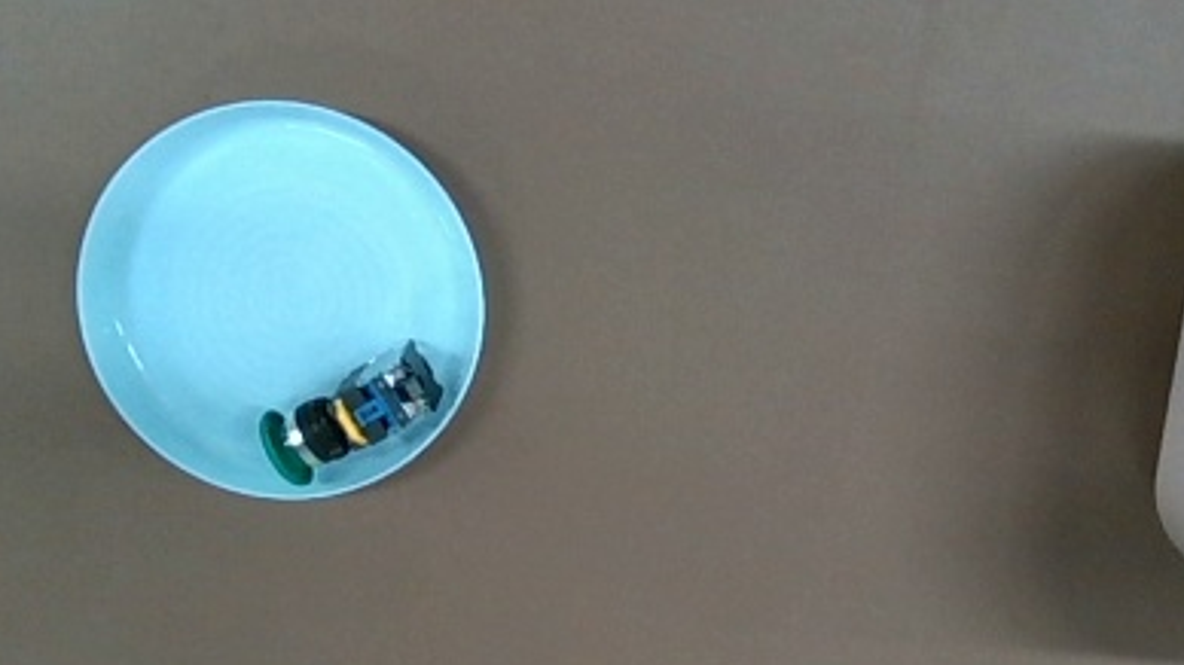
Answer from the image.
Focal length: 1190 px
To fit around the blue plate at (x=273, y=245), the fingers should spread 184 mm.
